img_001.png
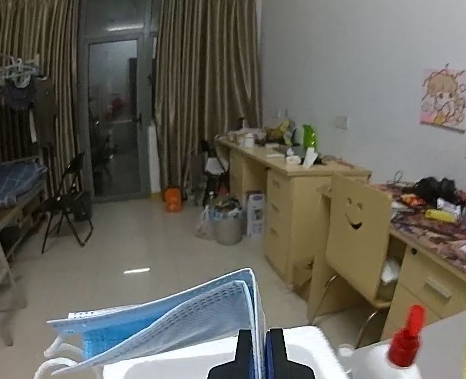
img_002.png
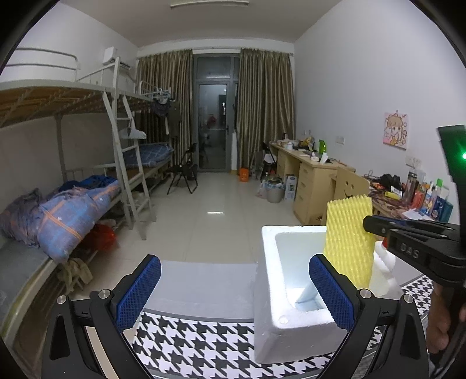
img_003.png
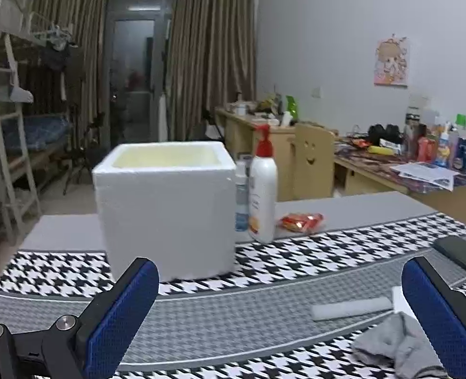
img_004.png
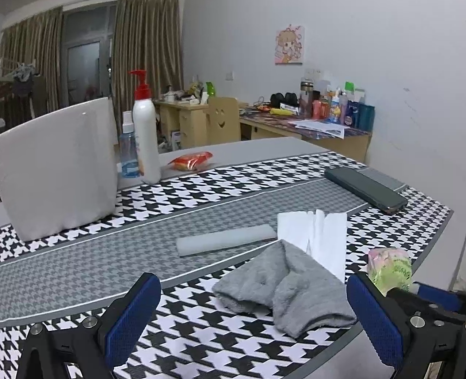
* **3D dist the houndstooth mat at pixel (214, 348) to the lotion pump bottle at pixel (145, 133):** 1ft
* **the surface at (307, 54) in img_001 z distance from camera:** 8ft
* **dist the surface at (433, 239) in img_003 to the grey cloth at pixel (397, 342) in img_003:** 1ft
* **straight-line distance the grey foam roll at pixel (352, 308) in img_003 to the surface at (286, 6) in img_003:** 11ft
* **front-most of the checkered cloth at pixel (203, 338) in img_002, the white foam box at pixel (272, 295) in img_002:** the white foam box
